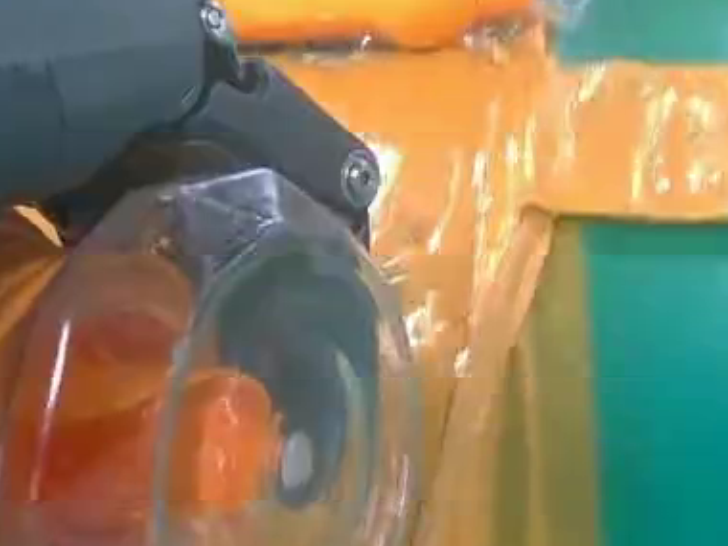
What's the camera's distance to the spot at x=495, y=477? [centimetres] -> about 21.7 centimetres
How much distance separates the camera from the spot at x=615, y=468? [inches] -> about 8.5 inches
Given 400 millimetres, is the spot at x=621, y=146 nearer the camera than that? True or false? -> true
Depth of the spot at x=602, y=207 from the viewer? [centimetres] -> about 29.2 centimetres
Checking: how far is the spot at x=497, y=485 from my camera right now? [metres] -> about 0.215 metres
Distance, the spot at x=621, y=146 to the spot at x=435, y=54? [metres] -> about 0.099 metres
